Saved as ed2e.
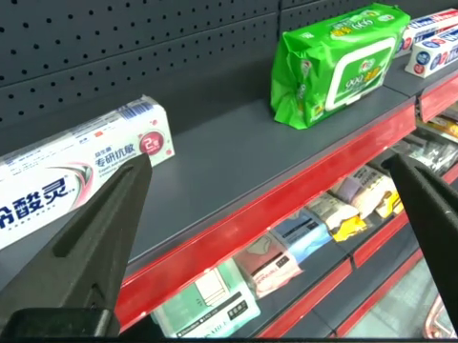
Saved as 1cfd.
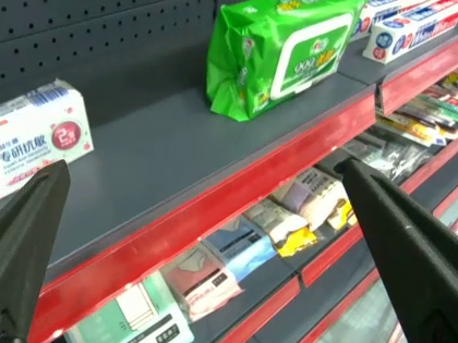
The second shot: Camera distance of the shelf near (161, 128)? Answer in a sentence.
The image puts the shelf near (161, 128) at a depth of 37.8 cm.
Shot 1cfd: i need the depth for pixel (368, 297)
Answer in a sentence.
From where the picture was taken, pixel (368, 297) is about 129.9 cm away.
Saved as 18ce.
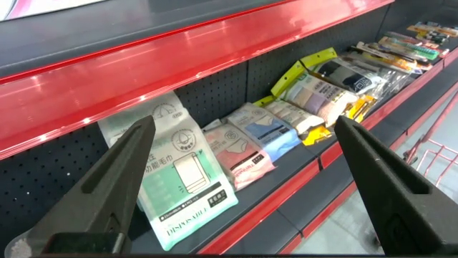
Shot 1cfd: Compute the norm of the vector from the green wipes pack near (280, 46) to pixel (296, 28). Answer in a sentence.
Going straight from the green wipes pack near (280, 46) to pixel (296, 28) covers 2.5 cm.
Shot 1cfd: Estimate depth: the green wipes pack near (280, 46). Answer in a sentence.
The green wipes pack near (280, 46) appears at a camera distance of 35.1 cm.
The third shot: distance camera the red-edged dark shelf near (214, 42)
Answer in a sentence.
The red-edged dark shelf near (214, 42) sits 19.7 cm from the camera.
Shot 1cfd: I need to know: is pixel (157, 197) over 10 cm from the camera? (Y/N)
Y
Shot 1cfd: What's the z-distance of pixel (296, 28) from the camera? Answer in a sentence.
The estimated depth of pixel (296, 28) from the camera is 35.7 cm.
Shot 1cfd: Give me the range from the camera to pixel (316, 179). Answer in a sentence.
From the lens, pixel (316, 179) is about 84.6 cm away.
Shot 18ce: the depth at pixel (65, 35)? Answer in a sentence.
Measured from the camera, pixel (65, 35) is 16.2 cm away.
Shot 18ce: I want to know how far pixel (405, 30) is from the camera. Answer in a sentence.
The distance from the camera to pixel (405, 30) comes out to 122.6 cm.
